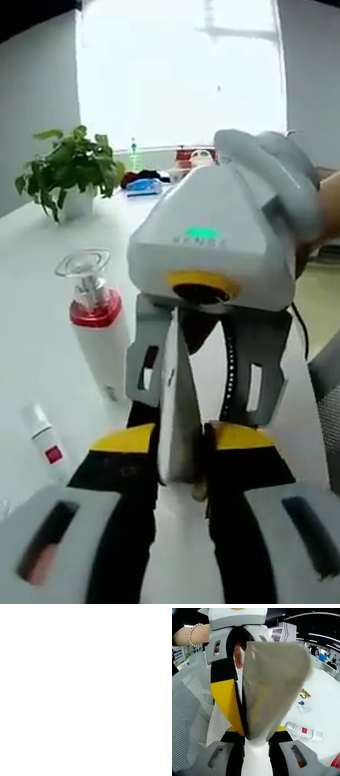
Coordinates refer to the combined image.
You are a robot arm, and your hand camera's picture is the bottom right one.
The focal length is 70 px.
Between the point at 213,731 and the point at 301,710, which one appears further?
the point at 301,710

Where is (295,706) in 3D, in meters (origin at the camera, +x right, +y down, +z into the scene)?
(0.145, 0.053, 0.238)

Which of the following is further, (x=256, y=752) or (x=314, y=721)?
(x=314, y=721)

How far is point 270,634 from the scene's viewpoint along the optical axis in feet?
2.00

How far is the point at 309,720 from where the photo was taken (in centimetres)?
18.6

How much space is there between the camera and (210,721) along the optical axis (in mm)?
189

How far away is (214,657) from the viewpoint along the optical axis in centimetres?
5.8

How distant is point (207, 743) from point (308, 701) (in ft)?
1.26

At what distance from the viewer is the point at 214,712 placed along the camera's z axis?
217mm

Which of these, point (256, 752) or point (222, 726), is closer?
point (256, 752)

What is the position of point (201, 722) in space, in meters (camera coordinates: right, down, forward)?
(-0.189, 0.106, 0.190)

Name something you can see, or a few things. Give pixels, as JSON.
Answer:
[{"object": "flat grey tube", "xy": [275, 688]}]

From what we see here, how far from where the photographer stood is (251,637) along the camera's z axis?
7.0cm

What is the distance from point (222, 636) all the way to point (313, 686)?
1.554ft

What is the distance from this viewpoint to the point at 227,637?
6.5cm

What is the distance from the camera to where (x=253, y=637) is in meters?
0.07

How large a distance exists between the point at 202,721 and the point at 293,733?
28.4 centimetres

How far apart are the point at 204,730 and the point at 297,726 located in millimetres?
280
